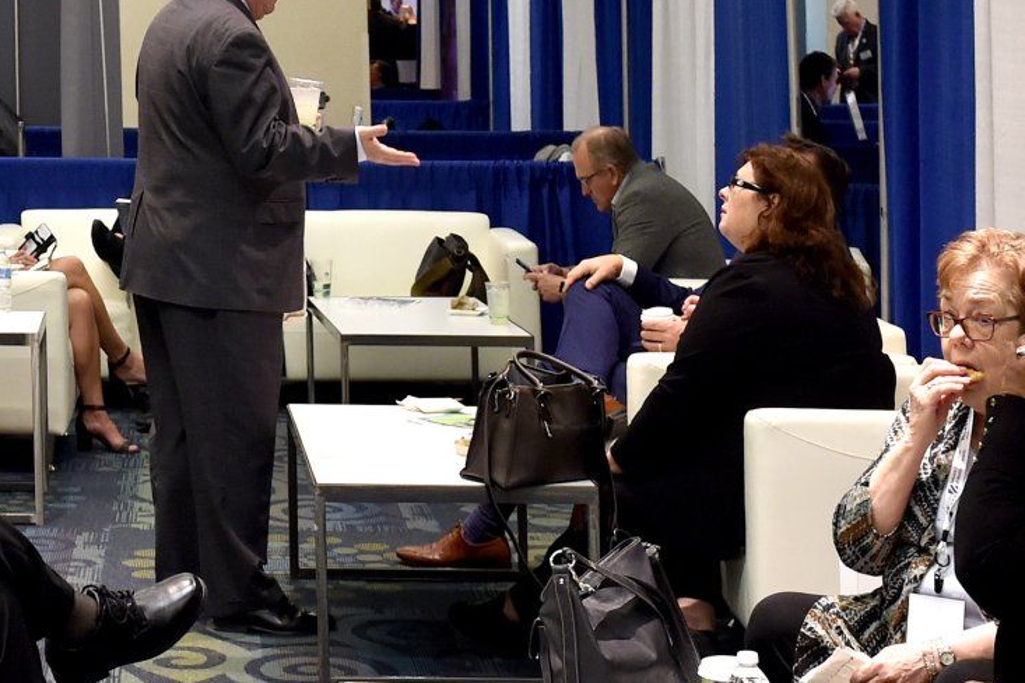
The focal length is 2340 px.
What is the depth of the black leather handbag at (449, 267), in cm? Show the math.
Opposite edges: (412, 281), (489, 281)
Physical span ≈ 25.3 cm
Apparent span = 489 − 412 = 77 px
Distance = focal length × physical span / apparent span = 2340 × 25.3 / 77 = 768.9 cm
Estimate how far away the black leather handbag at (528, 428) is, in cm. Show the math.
Opposite edges: (473, 424), (610, 424)
Physical span ≈ 27.8 cm
Apparent span = 610 − 473 = 137 px
Distance = focal length × physical span / apparent span = 2340 × 27.8 / 137 = 474.8 cm
